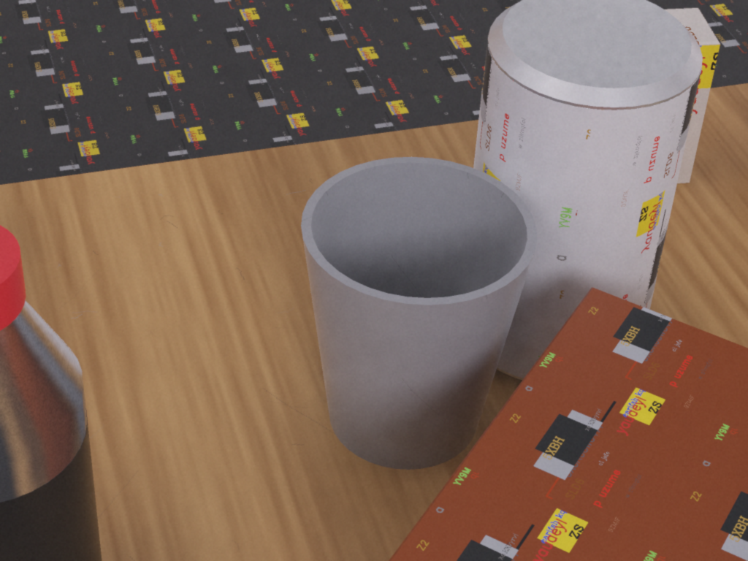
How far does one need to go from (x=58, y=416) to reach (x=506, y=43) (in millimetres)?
183

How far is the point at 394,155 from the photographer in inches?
24.99

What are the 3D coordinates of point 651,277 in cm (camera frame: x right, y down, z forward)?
(9.2, -0.1, 51.9)

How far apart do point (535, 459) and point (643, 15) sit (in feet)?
0.508

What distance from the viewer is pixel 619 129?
1.517ft

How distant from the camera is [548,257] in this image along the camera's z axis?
49.6 cm

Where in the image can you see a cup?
[407,347]

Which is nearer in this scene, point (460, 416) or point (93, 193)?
point (460, 416)

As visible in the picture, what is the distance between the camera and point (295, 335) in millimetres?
550

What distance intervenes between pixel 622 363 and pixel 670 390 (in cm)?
1.6

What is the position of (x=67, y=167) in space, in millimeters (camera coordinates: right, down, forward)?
(-419, -154, 2140)

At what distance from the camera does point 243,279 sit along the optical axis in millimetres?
572

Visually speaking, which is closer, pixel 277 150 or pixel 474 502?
pixel 474 502

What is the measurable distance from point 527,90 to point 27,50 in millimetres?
1998

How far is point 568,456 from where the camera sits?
419mm

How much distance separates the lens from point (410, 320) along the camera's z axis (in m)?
0.449

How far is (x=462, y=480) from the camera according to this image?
411 millimetres

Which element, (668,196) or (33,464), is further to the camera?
(668,196)
